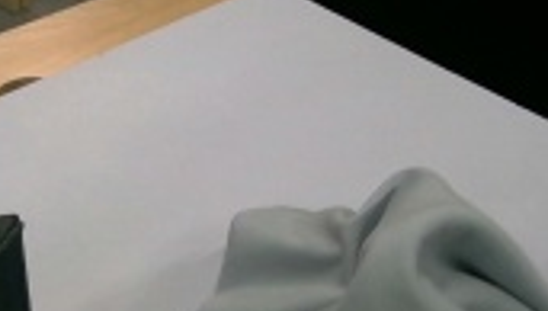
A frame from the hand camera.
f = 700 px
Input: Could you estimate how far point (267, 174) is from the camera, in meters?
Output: 0.435
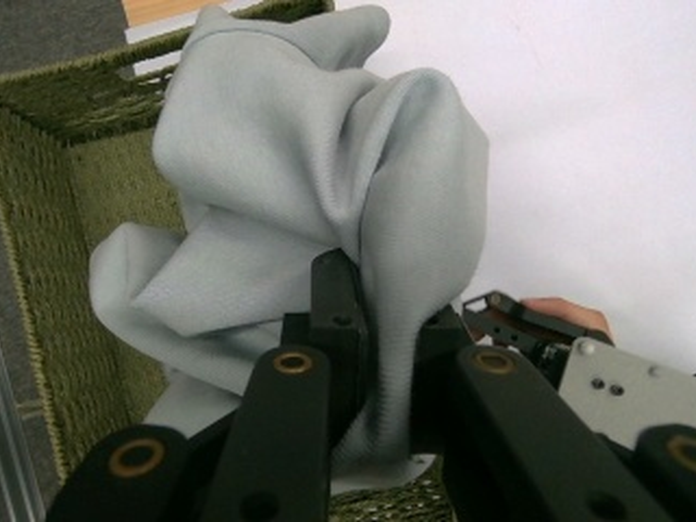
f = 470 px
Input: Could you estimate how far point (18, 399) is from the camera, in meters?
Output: 1.057
